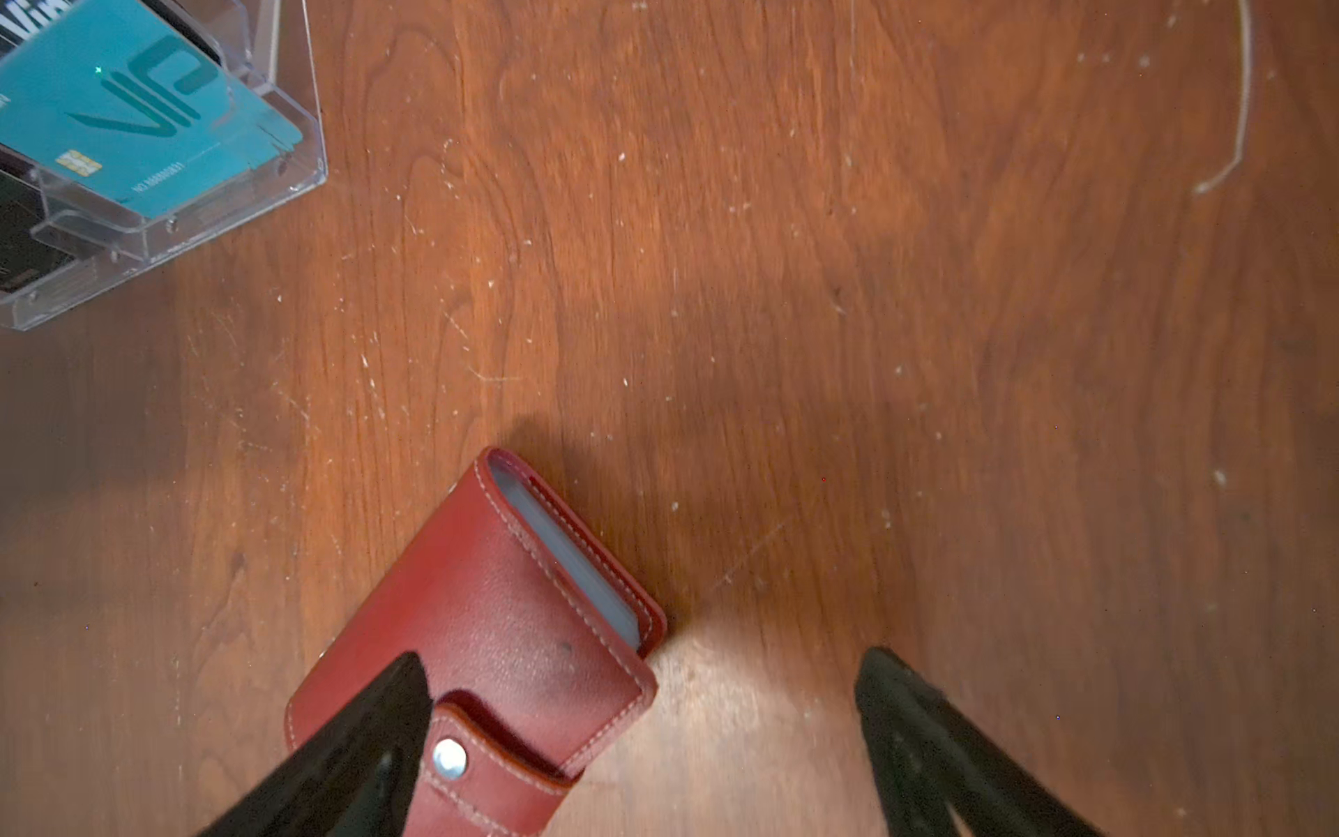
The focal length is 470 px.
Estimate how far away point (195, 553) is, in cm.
18.8
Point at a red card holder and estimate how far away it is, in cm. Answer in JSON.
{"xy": [541, 684], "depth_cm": 11.9}
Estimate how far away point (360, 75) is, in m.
0.17
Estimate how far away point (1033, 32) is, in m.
0.11
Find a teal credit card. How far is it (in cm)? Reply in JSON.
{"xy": [123, 109], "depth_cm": 15.6}
